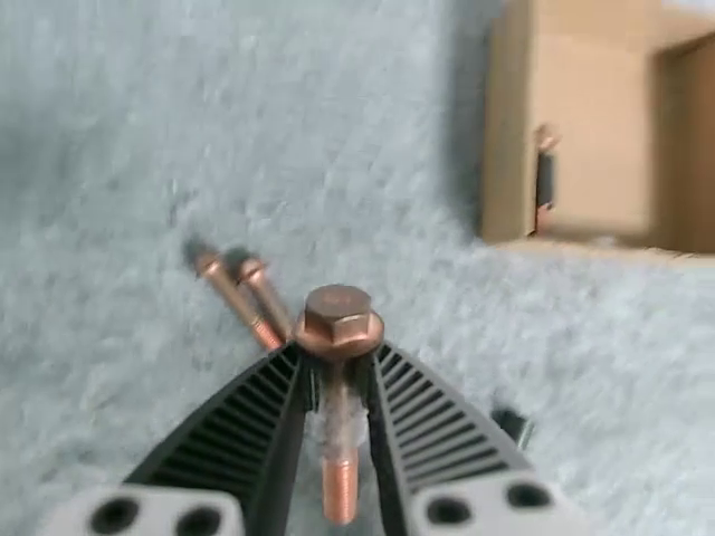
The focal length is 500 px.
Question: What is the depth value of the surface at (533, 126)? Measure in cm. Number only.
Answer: 29.6

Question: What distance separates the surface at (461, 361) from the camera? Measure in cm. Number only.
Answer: 30.6

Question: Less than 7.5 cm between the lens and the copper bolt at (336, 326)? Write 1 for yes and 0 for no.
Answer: 0

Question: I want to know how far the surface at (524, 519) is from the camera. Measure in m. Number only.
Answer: 0.072

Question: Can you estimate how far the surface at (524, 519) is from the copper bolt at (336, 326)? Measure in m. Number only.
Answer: 0.053

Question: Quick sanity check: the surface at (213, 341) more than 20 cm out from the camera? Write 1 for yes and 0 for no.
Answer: 1

